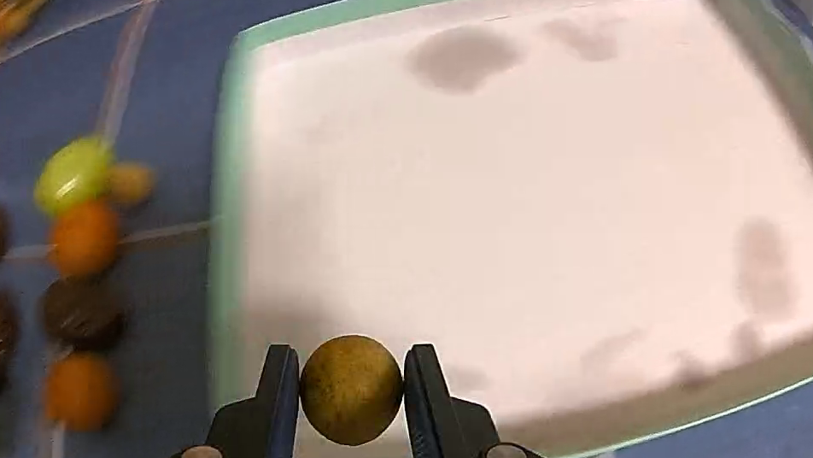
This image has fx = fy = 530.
- check: width of the small yellow-brown round fruit at 349,380 < 0.01 meters? (Y/N)
- N
